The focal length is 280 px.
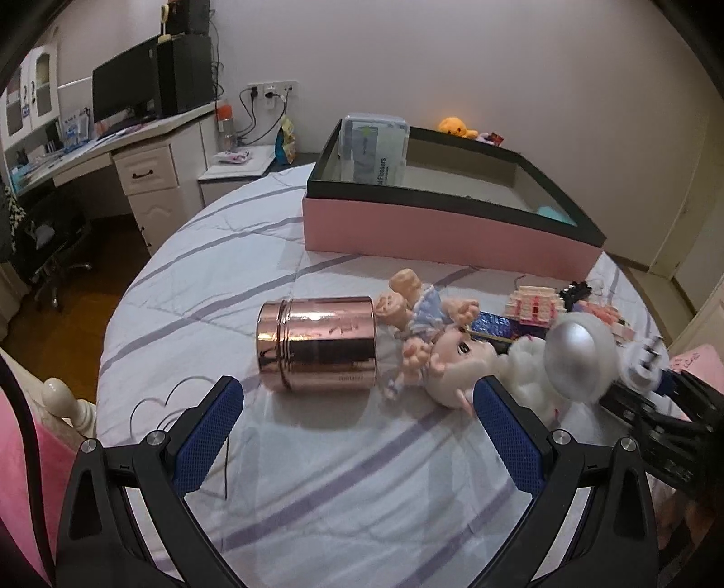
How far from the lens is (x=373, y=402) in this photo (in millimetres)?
128

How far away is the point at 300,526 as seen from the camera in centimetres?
8.4

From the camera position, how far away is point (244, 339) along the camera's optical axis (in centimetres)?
14.6

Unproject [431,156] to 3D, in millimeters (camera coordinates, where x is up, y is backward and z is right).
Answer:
(199, -345, 106)

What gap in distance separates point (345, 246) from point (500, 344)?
12.7 cm

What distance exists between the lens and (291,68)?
0.911 metres

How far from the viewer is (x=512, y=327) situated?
0.156m

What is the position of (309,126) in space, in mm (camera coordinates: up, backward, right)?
(819, -1134, -221)

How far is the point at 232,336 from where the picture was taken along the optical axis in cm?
14.6

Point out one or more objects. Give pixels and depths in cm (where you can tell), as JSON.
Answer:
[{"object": "blue packet", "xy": [493, 324], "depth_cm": 15.6}, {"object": "pink open box", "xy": [430, 226], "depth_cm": 18.9}, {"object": "desk", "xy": [136, 149]}, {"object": "rose-gold tin", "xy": [317, 348], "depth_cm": 10.9}, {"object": "small doll", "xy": [435, 344], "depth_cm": 12.3}, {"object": "clear container", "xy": [376, 149]}]

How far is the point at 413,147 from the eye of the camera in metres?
0.339

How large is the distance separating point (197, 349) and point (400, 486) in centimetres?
12.6

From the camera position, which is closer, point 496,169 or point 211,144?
point 496,169

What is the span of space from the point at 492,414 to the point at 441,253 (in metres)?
0.142

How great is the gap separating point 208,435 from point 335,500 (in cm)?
5.9

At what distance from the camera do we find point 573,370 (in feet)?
0.313

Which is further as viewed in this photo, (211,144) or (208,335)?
(211,144)

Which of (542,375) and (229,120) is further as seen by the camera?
(229,120)
